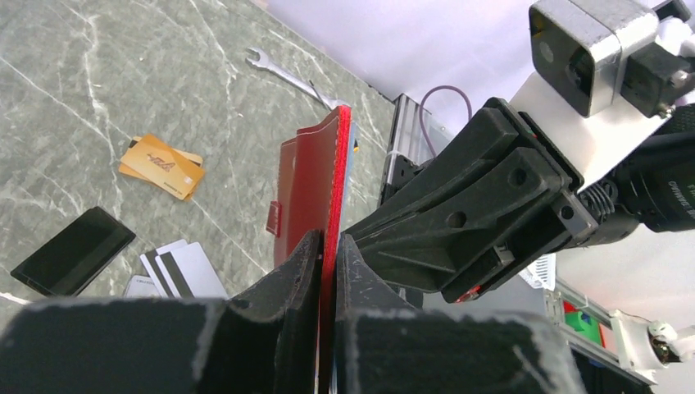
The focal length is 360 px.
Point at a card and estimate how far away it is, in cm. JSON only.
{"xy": [184, 264], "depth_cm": 42.0}
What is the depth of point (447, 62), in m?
0.748
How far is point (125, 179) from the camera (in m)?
0.425
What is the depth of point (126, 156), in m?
0.429
